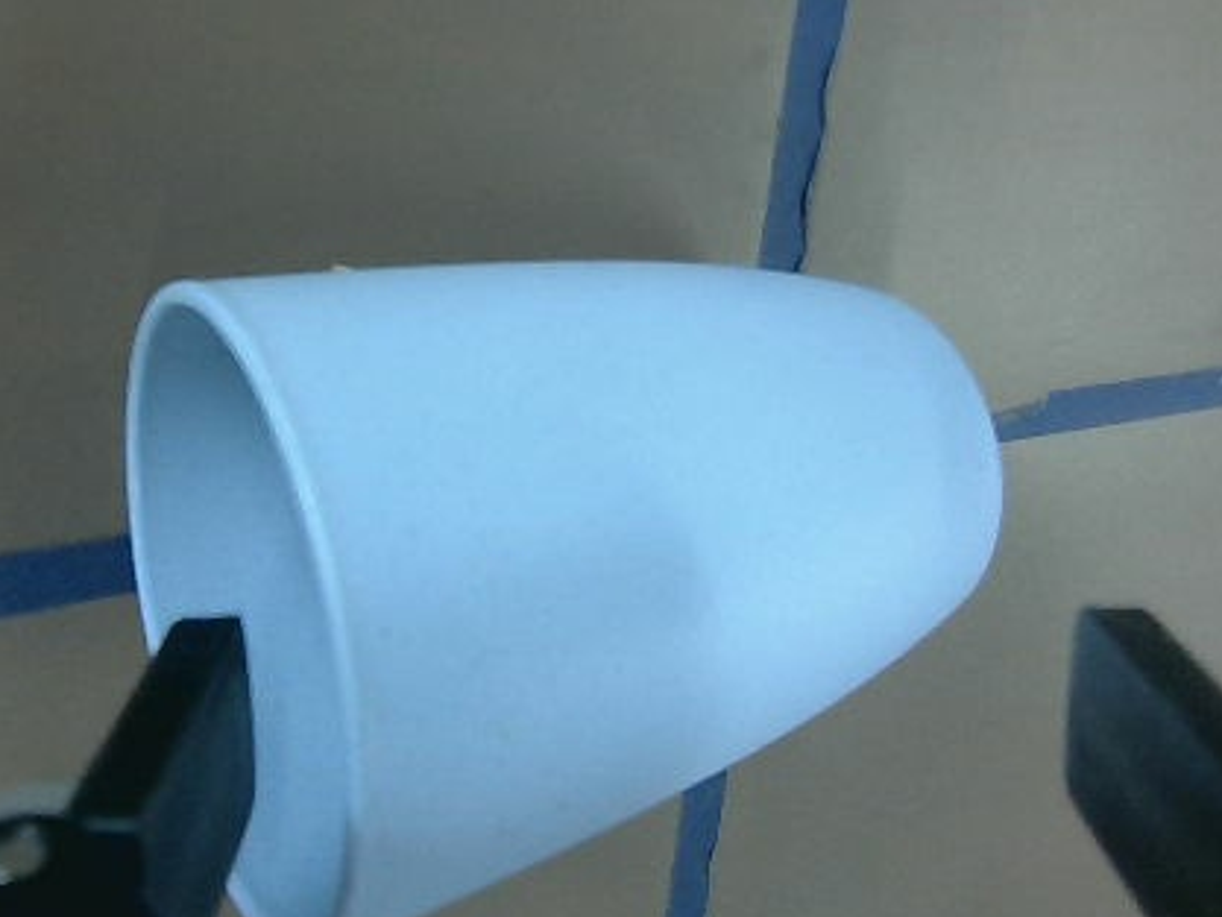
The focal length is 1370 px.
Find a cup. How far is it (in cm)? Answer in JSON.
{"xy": [555, 534], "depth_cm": 14.2}
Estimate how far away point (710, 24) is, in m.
0.211
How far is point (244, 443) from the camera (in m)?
0.179
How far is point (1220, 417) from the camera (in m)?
0.304
